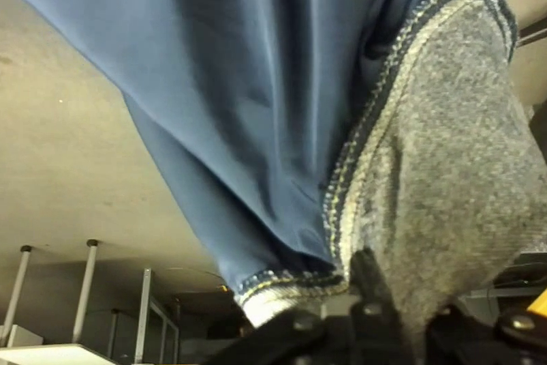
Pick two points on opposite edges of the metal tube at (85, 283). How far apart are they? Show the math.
Actual span ≈ 69.6 cm
Endpoints: (76, 342), (93, 239)
Apparent span = √((93 - 76)² + (342 - 239)²) = 104 px
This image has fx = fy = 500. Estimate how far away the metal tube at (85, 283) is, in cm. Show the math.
Distance = focal length × actual span / apparent span = 500 × 69.6 / 104 = 334.6 cm
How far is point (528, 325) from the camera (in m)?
0.117
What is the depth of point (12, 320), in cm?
359.8
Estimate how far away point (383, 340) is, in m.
0.108
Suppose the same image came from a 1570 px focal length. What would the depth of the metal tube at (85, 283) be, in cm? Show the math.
Distance = focal length × actual span / apparent span = 1570 × 69.6 / 104 = 1050.7 cm
